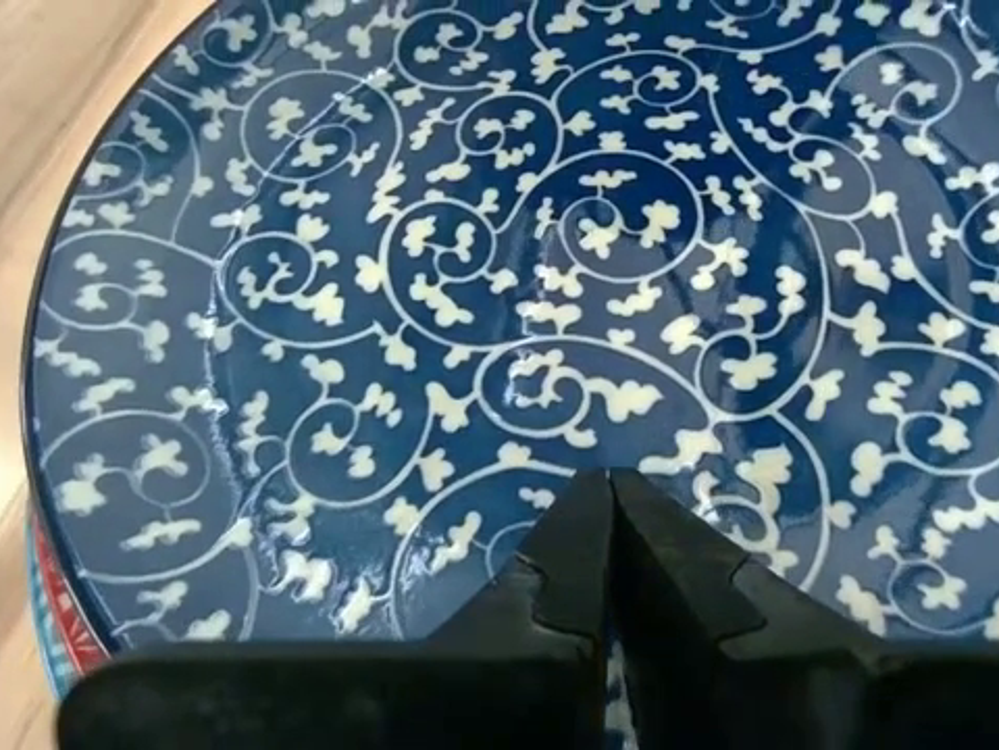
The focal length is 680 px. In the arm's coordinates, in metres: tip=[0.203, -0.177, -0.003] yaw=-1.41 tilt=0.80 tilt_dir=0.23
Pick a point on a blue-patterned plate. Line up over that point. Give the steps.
Blue-patterned plate: at (762, 248)
Spot straight below the gripper: (611, 498)
Gap right in the picture ≈ 0.030 m
Gap up in the picture ≈ 0.046 m
Picture right, in the arm's axes = (cos(yaw), sin(yaw)) = (cos(-1.41), sin(-1.41)) = (0.160, -0.987)
Picture up, in the arm's axes = (-sin(yaw), cos(yaw)) = (0.987, 0.160)
Move = gap right × picture right + gap up × picture up = 0.030 × (0.160, -0.987) + 0.046 × (0.987, 0.160) = (0.050, -0.022) m
Goal = tip + move = (0.203, -0.177) + (0.050, -0.022) = (0.253, -0.199) m
Distance to move = √(0.050² + (-0.022)²) = 0.055 m
Lined up already (within 0.02 m)? 0.055 ≥ 0.02, so no
